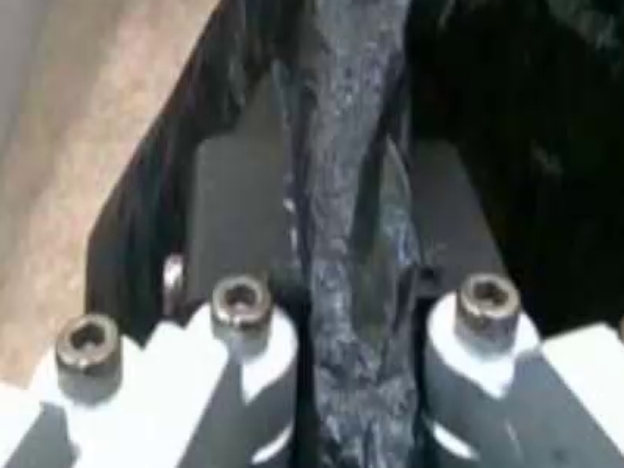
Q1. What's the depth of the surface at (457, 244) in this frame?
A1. 0.111 meters

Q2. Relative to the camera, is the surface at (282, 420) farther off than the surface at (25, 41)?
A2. no

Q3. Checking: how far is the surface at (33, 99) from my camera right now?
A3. 0.688 meters

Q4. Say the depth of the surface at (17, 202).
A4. 0.607 meters

